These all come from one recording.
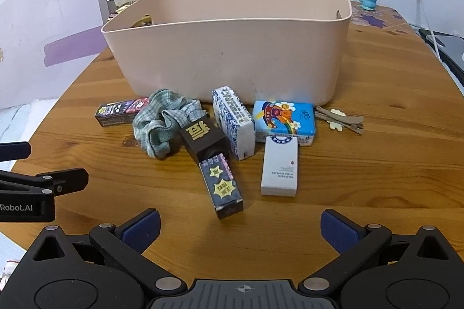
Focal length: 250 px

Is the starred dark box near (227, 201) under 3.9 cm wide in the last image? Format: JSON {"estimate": true}
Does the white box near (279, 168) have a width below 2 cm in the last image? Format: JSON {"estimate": false}
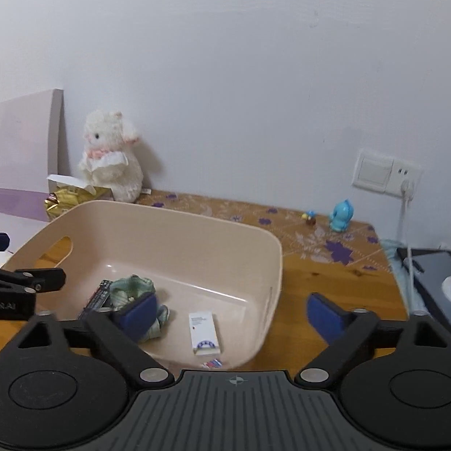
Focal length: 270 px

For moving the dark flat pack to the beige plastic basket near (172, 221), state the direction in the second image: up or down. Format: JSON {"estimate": "up"}
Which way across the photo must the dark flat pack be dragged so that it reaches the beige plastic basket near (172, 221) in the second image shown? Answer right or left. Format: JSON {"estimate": "right"}
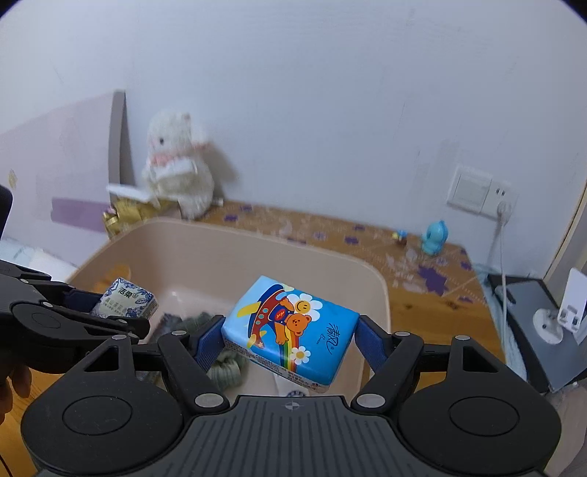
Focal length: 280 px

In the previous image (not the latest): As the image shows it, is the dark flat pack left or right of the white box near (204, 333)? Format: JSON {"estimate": "left"}
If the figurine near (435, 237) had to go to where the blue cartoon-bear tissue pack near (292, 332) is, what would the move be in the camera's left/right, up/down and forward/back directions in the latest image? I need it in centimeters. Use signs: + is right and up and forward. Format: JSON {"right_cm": -28.5, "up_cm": -7.2, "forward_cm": -36.9}
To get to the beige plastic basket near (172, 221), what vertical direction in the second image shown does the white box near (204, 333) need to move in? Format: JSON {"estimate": "up"}
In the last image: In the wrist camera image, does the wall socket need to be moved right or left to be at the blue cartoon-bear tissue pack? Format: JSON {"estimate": "left"}
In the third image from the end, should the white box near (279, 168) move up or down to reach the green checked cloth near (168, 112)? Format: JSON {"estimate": "up"}
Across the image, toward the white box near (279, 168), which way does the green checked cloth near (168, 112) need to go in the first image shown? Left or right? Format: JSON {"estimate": "right"}
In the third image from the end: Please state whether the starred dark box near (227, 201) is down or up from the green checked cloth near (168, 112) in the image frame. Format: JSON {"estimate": "down"}
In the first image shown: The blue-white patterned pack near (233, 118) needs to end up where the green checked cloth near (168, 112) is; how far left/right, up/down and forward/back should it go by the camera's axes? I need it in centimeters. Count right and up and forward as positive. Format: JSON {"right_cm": -6.8, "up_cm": 1.0, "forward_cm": 2.0}
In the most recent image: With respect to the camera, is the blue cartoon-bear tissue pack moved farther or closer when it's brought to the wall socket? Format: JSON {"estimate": "farther"}
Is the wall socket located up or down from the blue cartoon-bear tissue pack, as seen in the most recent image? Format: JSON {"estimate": "up"}
